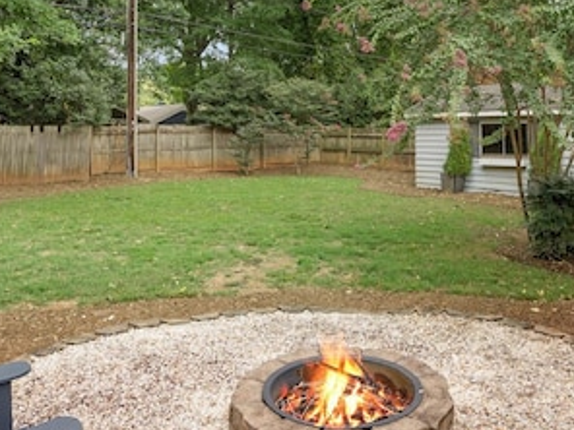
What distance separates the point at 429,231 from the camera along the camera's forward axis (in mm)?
7956

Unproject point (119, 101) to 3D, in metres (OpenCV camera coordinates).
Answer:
(-5.32, -3.76, 17.73)

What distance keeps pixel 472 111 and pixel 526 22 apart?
3.95ft

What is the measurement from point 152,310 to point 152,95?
32.6 m

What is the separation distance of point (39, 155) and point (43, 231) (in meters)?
6.38

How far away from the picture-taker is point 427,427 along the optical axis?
94.5 inches

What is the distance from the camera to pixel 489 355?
3765mm

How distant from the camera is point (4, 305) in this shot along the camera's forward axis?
17.1 ft

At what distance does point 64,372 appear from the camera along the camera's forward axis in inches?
149

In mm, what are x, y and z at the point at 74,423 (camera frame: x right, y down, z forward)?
(-750, 733, 2160)

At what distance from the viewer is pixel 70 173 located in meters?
14.5

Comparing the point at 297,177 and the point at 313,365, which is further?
the point at 297,177

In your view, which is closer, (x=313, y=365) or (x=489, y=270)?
(x=313, y=365)

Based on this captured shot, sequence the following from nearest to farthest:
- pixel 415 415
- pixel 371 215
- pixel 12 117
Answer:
pixel 415 415 < pixel 371 215 < pixel 12 117

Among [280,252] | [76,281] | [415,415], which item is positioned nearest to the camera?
[415,415]

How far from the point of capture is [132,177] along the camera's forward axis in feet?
49.3

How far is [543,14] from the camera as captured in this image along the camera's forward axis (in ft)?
13.8

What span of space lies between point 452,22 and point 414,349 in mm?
2938

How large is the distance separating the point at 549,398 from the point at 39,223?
7.74m

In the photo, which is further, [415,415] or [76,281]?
[76,281]

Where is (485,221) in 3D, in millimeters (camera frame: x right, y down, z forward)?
(3310, 87, 8712)

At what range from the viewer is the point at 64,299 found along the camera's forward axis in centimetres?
533

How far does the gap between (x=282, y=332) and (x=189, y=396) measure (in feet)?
3.76
